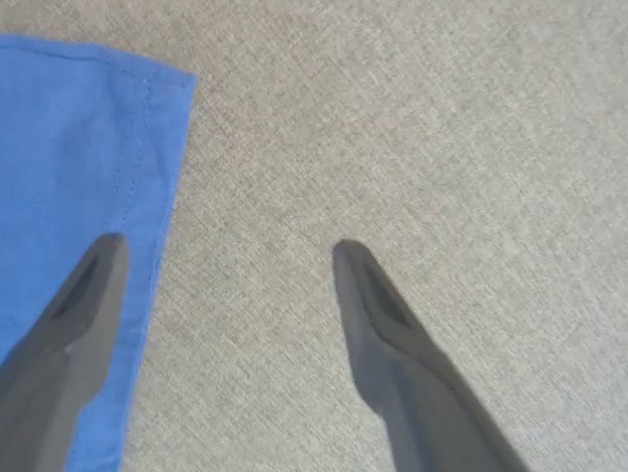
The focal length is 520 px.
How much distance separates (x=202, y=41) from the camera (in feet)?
0.47

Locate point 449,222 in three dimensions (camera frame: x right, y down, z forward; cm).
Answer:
(4.5, -0.5, 18.6)

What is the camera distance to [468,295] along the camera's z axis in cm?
19.5

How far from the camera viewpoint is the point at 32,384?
69 mm

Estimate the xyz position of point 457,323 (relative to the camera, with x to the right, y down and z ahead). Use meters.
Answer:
(0.049, 0.030, 0.196)

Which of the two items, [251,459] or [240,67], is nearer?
[240,67]

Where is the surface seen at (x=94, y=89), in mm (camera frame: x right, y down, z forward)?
(-62, -42, 136)

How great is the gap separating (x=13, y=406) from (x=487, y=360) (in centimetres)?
17.3

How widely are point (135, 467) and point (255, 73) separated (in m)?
0.14

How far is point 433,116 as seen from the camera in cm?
17.5

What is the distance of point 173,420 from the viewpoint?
0.17 meters

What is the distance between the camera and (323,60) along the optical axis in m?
0.16

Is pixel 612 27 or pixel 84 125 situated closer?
pixel 84 125

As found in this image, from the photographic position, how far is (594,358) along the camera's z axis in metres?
0.22

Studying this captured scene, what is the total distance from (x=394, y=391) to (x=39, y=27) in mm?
128

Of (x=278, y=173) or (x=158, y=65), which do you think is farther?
(x=278, y=173)

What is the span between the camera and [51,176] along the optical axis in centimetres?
13.8

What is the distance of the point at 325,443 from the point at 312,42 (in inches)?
5.32

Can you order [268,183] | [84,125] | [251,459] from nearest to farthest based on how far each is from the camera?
[84,125] < [268,183] < [251,459]

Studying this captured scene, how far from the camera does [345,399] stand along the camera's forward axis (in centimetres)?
18.8

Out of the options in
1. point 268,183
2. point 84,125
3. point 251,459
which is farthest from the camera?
point 251,459

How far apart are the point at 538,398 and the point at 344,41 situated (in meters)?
0.15

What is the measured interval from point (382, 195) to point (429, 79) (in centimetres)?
4.0
